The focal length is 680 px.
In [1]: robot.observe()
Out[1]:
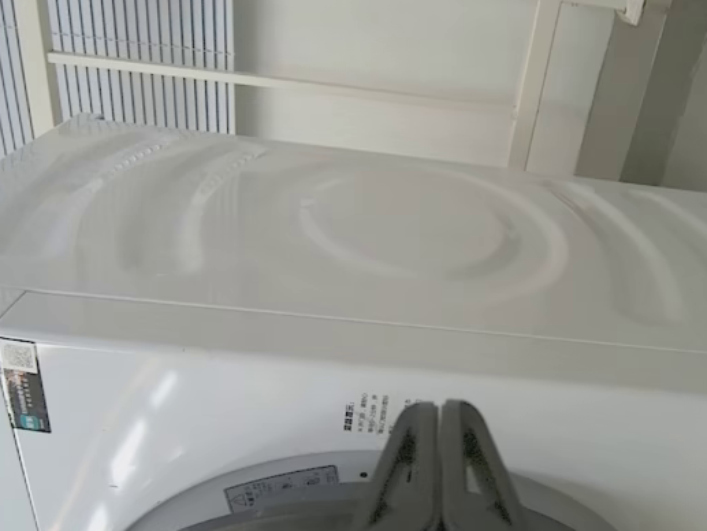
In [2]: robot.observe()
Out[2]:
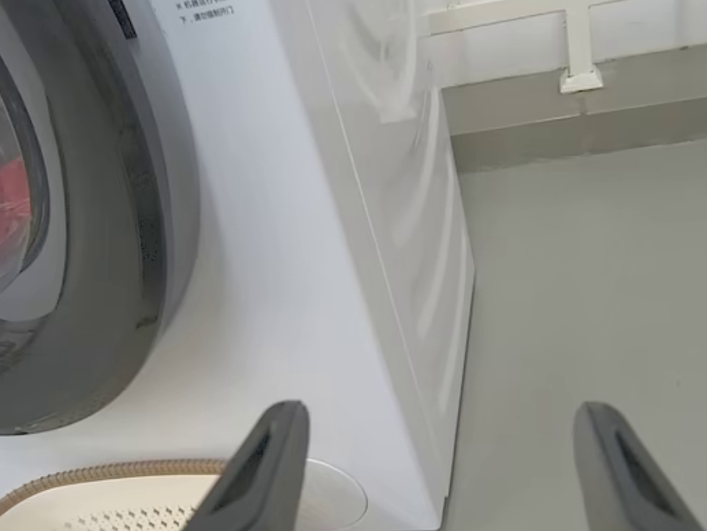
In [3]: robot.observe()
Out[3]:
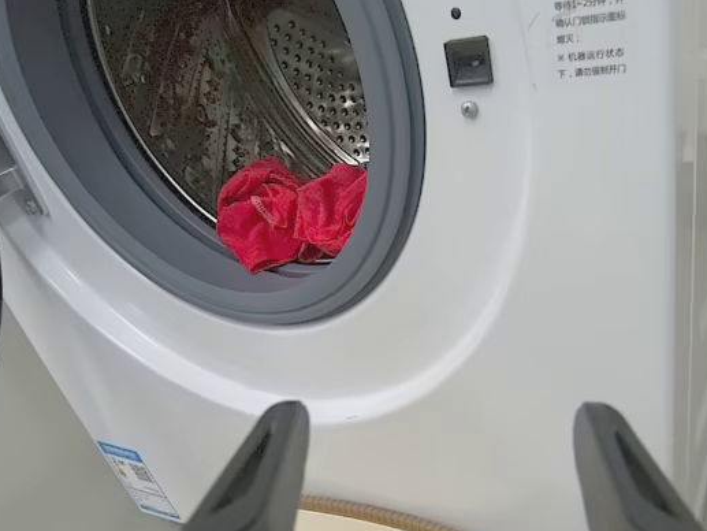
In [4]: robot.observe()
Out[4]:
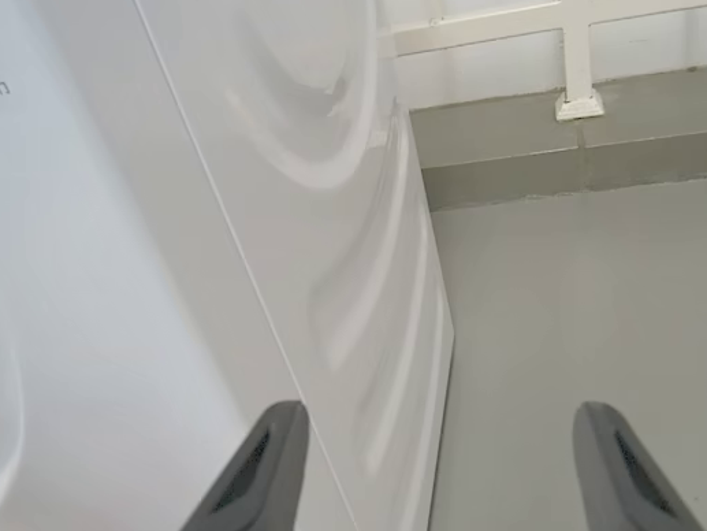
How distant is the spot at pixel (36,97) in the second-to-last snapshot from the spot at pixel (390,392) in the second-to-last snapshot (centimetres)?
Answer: 34.1 cm
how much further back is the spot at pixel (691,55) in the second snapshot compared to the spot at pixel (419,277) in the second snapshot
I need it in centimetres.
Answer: 68.0 cm
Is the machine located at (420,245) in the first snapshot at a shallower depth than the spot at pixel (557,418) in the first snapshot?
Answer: No
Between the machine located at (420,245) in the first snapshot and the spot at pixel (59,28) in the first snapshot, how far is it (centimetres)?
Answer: 112.0 cm
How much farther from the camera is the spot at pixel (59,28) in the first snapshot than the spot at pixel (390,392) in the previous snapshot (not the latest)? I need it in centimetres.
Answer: 93.3 cm
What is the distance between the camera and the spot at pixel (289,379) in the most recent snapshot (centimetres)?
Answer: 33.6 cm
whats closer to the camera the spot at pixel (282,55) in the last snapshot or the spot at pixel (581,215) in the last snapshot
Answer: The spot at pixel (282,55) in the last snapshot
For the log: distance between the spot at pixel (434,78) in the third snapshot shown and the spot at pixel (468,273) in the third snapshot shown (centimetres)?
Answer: 11.1 cm
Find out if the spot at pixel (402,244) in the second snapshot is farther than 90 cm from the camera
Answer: No
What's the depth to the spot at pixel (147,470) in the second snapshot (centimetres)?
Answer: 59.0 cm
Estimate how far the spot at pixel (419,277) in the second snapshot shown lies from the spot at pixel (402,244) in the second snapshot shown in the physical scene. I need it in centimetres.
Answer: 6.0 cm
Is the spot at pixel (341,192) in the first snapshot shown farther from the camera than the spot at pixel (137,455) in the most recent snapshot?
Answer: Yes
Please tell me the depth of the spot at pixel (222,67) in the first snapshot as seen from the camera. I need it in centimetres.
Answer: 140.6 cm
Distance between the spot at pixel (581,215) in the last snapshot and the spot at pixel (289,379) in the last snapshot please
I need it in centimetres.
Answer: 78.7 cm
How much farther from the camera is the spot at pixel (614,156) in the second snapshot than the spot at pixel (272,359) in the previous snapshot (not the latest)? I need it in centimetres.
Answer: 64.2 cm
